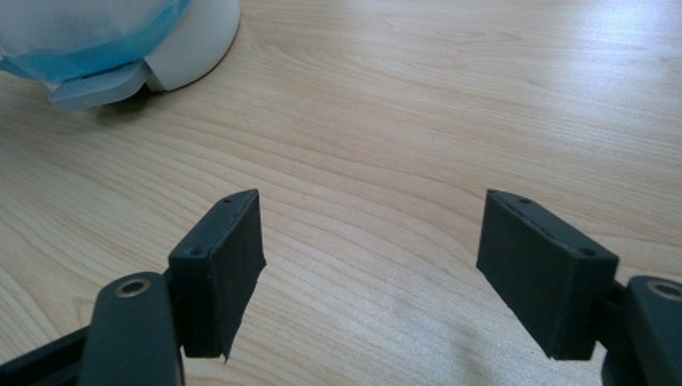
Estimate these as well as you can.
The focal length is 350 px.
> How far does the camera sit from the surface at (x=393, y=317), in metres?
~0.140 m
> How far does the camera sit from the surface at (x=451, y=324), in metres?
~0.134 m
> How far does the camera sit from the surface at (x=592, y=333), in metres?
~0.071 m
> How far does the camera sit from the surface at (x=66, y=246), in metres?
~0.196 m
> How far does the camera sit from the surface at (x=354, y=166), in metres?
~0.197 m
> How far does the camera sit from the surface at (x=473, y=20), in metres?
~0.275 m
